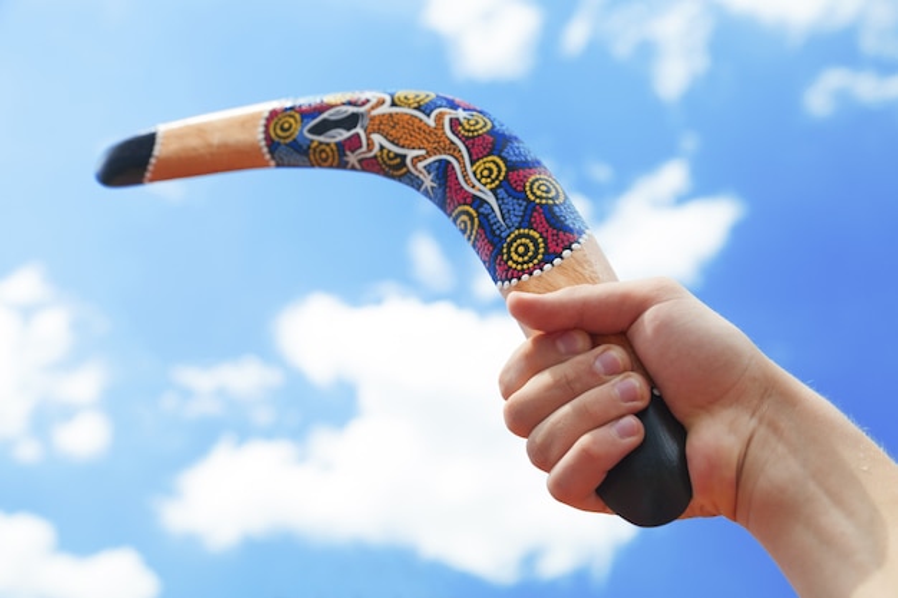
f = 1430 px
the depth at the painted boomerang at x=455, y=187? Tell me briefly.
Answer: Approximately 56.0 centimeters.
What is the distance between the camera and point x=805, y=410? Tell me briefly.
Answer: 49.3 centimeters.
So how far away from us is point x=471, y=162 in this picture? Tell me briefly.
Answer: 55.9 centimeters.
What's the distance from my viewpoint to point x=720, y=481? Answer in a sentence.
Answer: I'd say 49.5 centimeters.
